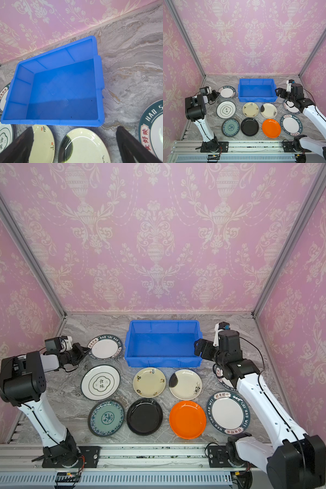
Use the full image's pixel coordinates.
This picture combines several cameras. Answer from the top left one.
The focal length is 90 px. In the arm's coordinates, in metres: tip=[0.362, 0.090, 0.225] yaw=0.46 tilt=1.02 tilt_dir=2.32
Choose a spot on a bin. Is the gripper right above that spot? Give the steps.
Bin: at (63, 121)
Spot straight below the gripper: (104, 130)
Offset right in the picture ~ -0.083 m
Offset up in the picture ~ 0.021 m
Picture right, in the arm's axes = (cos(yaw), sin(yaw)) = (cos(0.46), sin(0.46)) = (0.896, 0.444)
Picture up, in the arm's axes = (-sin(yaw), cos(yaw)) = (-0.444, 0.896)
Move = offset right * picture right + offset up * picture up = -0.083 * (0.896, 0.444) + 0.021 * (-0.444, 0.896) = (-0.084, -0.018) m
Goal = tip + move = (0.362, 0.090) + (-0.084, -0.018) = (0.278, 0.072) m
Distance to move = sqrt((-0.084)**2 + (-0.018)**2) = 0.086 m
Lined up (within 0.02 m)? 0.086 >= 0.02, so no
